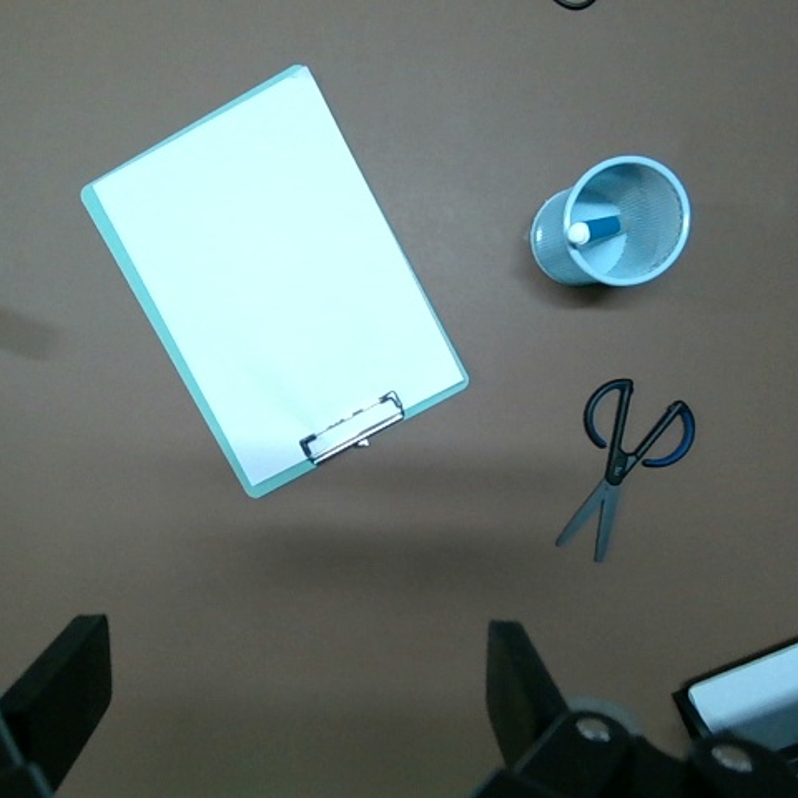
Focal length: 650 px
gripper pushed 30 centimetres where it points... still short of the clipboard at (245, 228)?
Yes
For alignment with the clipboard at (245, 228), is a rightward move of the end effector required?
No
What is the vertical displacement of the clipboard at (245, 228) from the gripper axis in the gripper frame?
It's 16.2 centimetres up.
